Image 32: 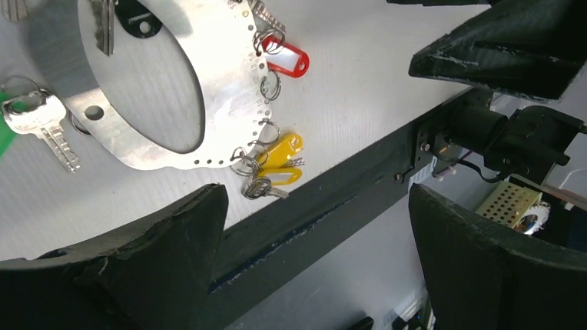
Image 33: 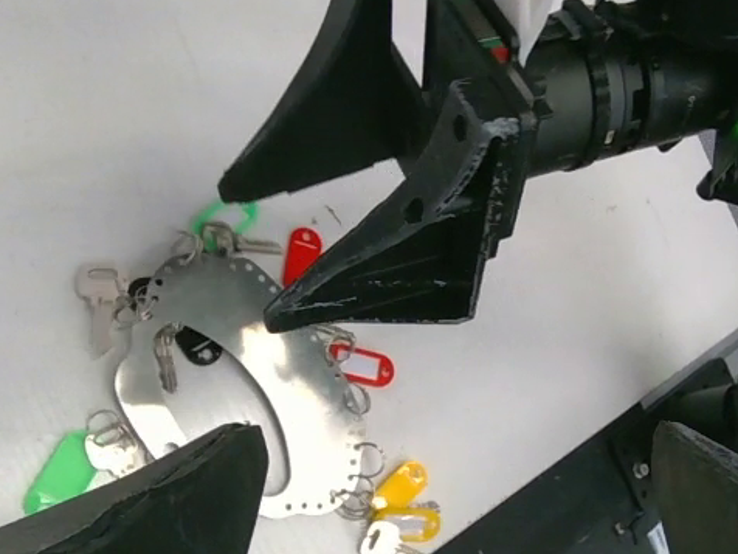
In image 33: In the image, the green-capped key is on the left.
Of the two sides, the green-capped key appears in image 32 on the left.
